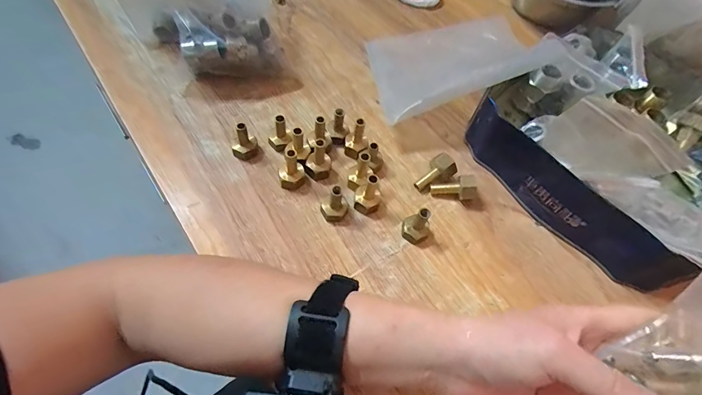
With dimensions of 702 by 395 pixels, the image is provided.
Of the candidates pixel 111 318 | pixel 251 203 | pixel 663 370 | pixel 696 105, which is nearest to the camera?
pixel 663 370

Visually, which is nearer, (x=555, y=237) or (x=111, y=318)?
(x=111, y=318)

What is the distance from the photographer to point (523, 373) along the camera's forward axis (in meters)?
0.19

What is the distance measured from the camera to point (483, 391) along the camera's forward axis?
0.693 ft

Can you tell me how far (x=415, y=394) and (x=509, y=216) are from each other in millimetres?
185

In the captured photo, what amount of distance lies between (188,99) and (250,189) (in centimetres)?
13.0

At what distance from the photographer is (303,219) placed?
1.092 feet

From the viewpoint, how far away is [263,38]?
37.8 cm

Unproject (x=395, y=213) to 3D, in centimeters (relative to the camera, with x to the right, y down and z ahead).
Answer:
(4.1, 1.5, 34.9)

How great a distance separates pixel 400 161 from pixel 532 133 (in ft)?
0.41

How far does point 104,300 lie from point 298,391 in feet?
0.42

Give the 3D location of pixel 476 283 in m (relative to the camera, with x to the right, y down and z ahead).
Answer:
(0.108, 0.073, 0.321)

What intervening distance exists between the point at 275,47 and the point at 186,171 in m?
0.16

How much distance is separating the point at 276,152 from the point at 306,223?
8.6 cm

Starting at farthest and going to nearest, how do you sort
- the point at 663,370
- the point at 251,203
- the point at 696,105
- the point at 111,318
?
1. the point at 696,105
2. the point at 251,203
3. the point at 111,318
4. the point at 663,370

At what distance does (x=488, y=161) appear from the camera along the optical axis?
379 mm

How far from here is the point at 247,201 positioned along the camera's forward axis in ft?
1.11

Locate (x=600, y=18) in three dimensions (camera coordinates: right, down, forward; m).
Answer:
(0.358, -0.257, 0.536)

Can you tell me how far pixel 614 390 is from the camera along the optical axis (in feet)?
0.58

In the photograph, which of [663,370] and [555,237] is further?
[555,237]

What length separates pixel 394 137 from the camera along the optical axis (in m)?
0.40

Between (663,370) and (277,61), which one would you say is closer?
(663,370)

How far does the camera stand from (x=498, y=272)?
32.9cm
